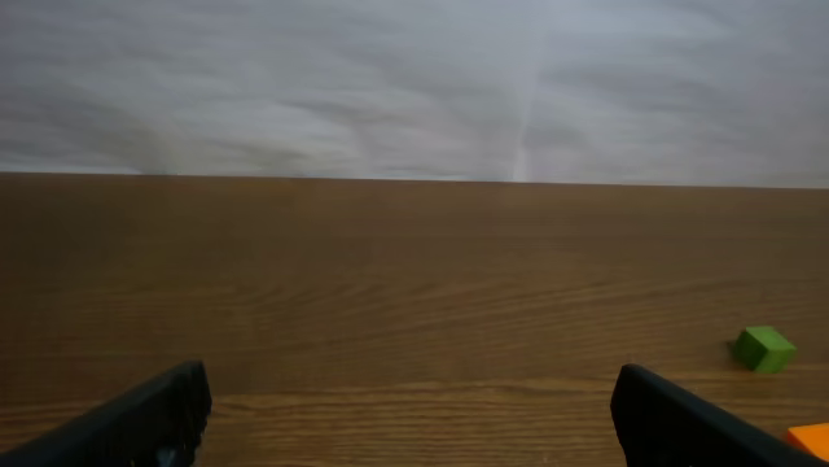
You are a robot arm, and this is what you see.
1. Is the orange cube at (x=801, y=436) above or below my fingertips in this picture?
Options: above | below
below
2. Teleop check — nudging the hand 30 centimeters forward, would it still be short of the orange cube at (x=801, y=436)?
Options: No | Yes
No
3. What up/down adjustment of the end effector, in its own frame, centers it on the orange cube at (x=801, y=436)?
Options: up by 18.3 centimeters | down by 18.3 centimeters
down by 18.3 centimeters
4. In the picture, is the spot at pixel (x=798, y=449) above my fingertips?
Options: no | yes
no
